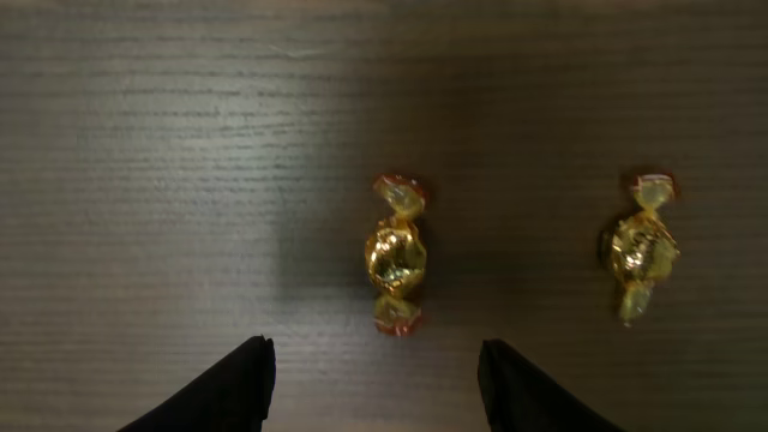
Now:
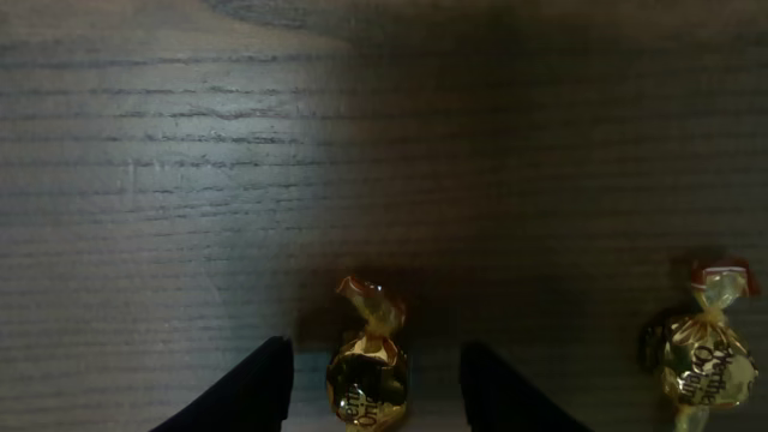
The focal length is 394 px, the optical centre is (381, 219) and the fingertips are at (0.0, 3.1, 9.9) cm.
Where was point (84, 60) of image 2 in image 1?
[198, 16]
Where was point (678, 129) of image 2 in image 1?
[625, 74]
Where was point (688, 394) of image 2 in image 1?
[630, 269]
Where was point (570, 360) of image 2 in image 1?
[546, 255]
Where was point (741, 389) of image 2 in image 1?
[665, 263]
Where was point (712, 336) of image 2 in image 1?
[647, 226]
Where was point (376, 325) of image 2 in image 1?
[403, 211]
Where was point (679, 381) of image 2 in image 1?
[624, 259]
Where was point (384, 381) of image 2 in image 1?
[408, 252]
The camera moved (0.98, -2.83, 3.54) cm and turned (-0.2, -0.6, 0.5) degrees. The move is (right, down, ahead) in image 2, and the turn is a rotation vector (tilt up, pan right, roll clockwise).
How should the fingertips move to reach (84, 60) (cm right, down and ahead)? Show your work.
Match in image 1: (198, 16)
Lens distortion: small
With the camera's turn undone = (198, 16) rotated by (0.2, 0.6, -0.5) degrees = (201, 17)
Disparity in x = 201 − 84 = 117 px
Pixels from centre = 201 − 381 = -180 px
Depth = (focal length × move right − pixels from centre × move ahead) ÷ disparity = (394 × 0.98 − (-180) × 3.54) ÷ 117 = (386.12 − (-637.2)) ÷ 117 = 1023.32 ÷ 117 = 8.7 cm
Right of the camera = (x − centre x) × depth ÷ focal length = (84 − 381) × 8.7 ÷ 394 = -6.6 cm
Down from the camera = (y − centre y) × depth ÷ focal length = (60 − 219) × 8.7 ÷ 394 = -3.5 cm
Offset = (right, down, depth) − fingertips = (-6.6, -3.5, 8.7) − (0.0, 3.1, 9.9) = (-6.6, -6.6, -1.2) cm
Is that point where the fingertips would close? no
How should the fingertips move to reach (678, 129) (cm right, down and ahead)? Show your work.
Match in image 1: (625, 74)
Lens distortion: small
With the camera's turn undone = (625, 74) rotated by (0.2, 0.6, -0.5) degrees = (630, 69)
Disparity in y = 69 − 129 = -60 px
Pixels from centre = 69 − 219 = -150 px
Depth = (focal length × move down − pixels from centre × move ahead) ÷ disparity = (394 × (-2.83) − (-150) × 3.54) ÷ (-60) = (-1115.02 − (-531)) ÷ (-60) = -584.02 ÷ (-60) = 9.7 cm
Right of the camera = (x − centre x) × depth ÷ focal length = (678 − 381) × 9.7 ÷ 394 = 7.3 cm
Down from the camera = (y − centre y) × depth ÷ focal length = (129 − 219) × 9.7 ÷ 394 = -2.2 cm
Offset = (right, down, depth) − fingertips = (7.3, -2.2, 9.7) − (0.0, 3.1, 9.9) = (7.3, -5.3, -0.2) cm
Is that point where the fingertips would close? no
